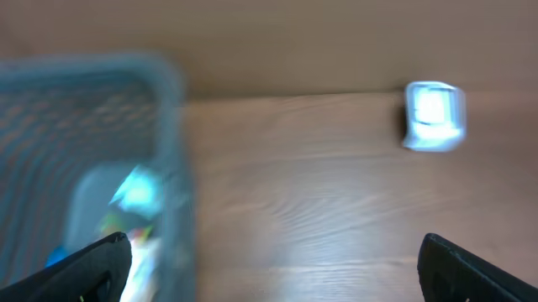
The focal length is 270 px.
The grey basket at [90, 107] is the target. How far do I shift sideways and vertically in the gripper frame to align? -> Go 26.1 centimeters left and 4.3 centimeters down.
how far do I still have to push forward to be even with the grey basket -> Around 31.0 centimeters to go.
